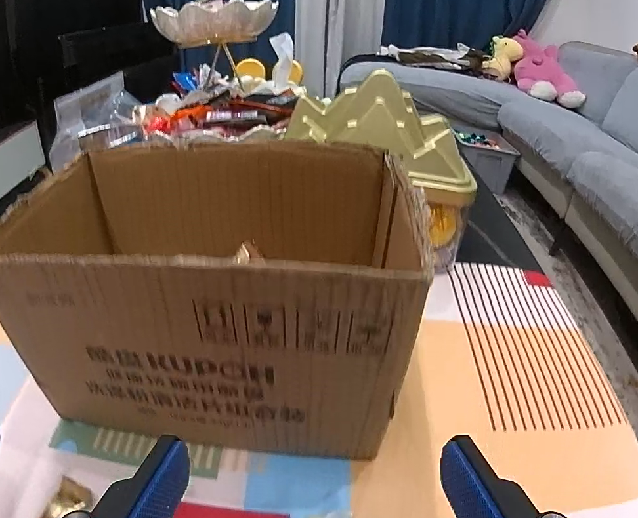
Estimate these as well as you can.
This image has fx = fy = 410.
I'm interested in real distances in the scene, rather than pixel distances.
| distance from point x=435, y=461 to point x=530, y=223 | 145.2 centimetres. |
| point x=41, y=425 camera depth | 23.5 centimetres. |
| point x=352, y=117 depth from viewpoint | 36.9 centimetres. |
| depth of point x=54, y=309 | 17.0 centimetres. |
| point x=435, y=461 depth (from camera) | 23.4 centimetres. |
